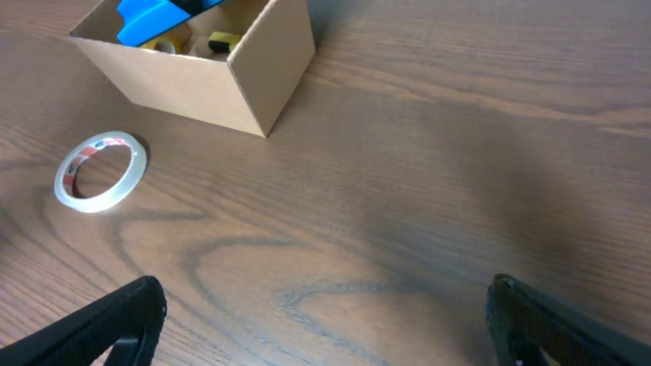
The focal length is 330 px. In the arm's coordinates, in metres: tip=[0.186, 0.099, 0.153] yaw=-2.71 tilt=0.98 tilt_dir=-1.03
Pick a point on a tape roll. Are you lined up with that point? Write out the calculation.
Tape roll: at (100, 202)
Spot straight below the gripper: (360, 347)
Gap right in the picture: about -0.251 m
Gap up in the picture: about 0.128 m
Picture right, in the arm's axes = (cos(yaw), sin(yaw)) = (cos(-2.71), sin(-2.71)) = (-0.908, -0.418)
Picture up, in the arm's axes = (-sin(yaw), cos(yaw)) = (0.418, -0.908)
Move = gap right * picture right + gap up * picture up = -0.251 * (-0.908, -0.418) + 0.128 * (0.418, -0.908) = (0.281, -0.011) m
Goal = tip + move = (0.186, 0.099) + (0.281, -0.011) = (0.467, 0.088) m
Length of the move = sqrt(0.281^2 + (-0.011)^2) = 0.281 m
Lined up (within 0.02 m)? 0.281 >= 0.02, so no
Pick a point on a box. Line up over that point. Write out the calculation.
Box: at (227, 89)
Spot straight below the gripper: (360, 347)
Gap right in the picture: about -0.101 m
Gap up in the picture: about 0.197 m
Picture right, in the arm's axes = (cos(yaw), sin(yaw)) = (cos(-2.71), sin(-2.71)) = (-0.908, -0.418)
Picture up, in the arm's axes = (-sin(yaw), cos(yaw)) = (0.418, -0.908)
Move = gap right * picture right + gap up * picture up = -0.101 * (-0.908, -0.418) + 0.197 * (0.418, -0.908) = (0.174, -0.137) m
Goal = tip + move = (0.186, 0.099) + (0.174, -0.137) = (0.360, -0.038) m
Length of the move = sqrt(0.174^2 + (-0.137)^2) = 0.221 m
Already lined up (within 0.02 m)? 0.221 >= 0.02, so no
